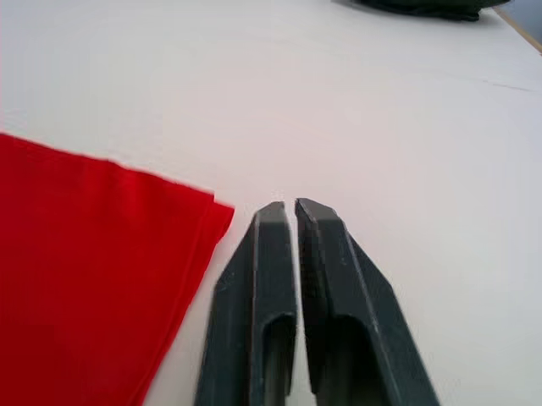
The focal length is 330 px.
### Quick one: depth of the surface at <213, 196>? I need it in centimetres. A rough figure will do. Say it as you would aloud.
fifteen centimetres

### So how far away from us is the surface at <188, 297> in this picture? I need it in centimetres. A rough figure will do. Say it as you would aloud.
twelve centimetres

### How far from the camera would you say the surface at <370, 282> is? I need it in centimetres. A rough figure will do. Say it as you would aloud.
six centimetres

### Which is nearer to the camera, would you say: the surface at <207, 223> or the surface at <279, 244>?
the surface at <279, 244>

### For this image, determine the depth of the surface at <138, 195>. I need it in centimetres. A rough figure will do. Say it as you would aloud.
fourteen centimetres

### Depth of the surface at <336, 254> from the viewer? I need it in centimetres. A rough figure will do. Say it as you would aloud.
seven centimetres

